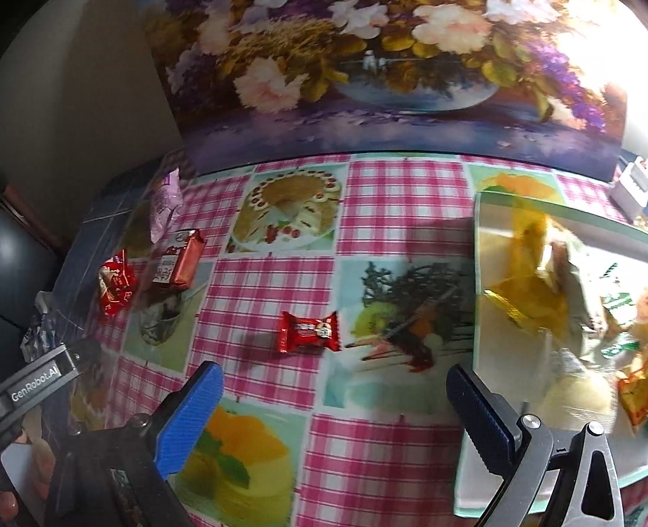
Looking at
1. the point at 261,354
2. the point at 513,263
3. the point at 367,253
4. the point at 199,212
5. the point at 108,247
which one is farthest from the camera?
the point at 108,247

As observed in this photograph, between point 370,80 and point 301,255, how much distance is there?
19.1cm

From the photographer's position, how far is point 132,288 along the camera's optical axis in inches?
10.23

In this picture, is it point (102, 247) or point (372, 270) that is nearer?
point (372, 270)

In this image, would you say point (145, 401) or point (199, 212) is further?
point (199, 212)

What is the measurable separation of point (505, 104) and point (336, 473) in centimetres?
36.0

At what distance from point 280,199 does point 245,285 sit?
10.0 cm

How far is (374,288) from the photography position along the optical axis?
0.663 feet

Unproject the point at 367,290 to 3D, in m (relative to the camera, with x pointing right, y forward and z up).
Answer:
(0.033, 0.202, -0.021)

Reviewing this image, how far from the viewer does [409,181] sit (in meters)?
0.248

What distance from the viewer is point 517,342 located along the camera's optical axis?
0.147m

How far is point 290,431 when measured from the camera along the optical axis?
0.161 metres

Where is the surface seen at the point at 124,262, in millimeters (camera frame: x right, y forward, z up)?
(-245, 264, 7)

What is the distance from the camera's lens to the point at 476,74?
185mm

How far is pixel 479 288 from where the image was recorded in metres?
0.150

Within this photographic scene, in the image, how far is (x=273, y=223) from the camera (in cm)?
26.3

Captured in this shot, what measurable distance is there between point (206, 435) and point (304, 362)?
4.22 inches

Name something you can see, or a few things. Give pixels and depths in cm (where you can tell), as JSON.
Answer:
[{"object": "pink packet", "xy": [166, 202], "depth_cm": 29.0}, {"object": "red-white carton pack", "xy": [179, 260], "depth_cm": 24.1}, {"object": "light green tray", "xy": [476, 282]}, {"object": "white power strip", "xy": [633, 182]}, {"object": "flower painting", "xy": [371, 63], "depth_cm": 21.1}, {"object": "small red candy", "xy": [308, 332], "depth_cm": 17.8}]
